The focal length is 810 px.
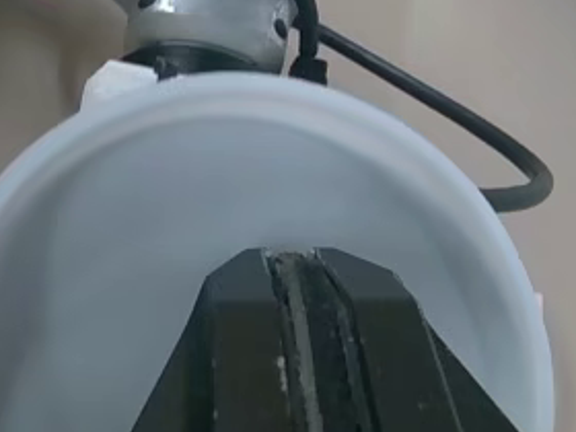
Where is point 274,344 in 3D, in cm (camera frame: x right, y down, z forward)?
(-0.1, 1.1, 6.9)

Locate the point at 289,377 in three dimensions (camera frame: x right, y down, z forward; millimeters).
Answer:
(0, 13, 67)

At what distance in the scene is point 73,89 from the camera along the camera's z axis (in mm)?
259

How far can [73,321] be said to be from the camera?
101 mm

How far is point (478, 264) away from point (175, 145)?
0.131 ft

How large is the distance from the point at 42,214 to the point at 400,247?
4.5 centimetres

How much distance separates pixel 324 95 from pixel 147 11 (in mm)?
117

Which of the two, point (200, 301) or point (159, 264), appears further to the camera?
point (159, 264)

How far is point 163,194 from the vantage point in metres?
0.104

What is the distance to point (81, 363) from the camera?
100mm

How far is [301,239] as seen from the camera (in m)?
0.106

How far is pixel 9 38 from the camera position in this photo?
0.262m

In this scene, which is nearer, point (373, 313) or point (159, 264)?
point (373, 313)

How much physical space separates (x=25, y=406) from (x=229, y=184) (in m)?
0.037

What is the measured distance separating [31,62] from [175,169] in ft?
0.583

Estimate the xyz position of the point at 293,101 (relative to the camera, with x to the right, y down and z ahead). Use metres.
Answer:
(0.000, -0.014, 0.100)

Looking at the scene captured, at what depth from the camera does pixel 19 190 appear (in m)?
0.094

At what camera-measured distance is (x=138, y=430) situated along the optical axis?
66mm

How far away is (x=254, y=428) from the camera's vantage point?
0.062 metres

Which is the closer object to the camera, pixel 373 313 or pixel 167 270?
pixel 373 313

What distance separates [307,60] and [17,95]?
9.6 centimetres
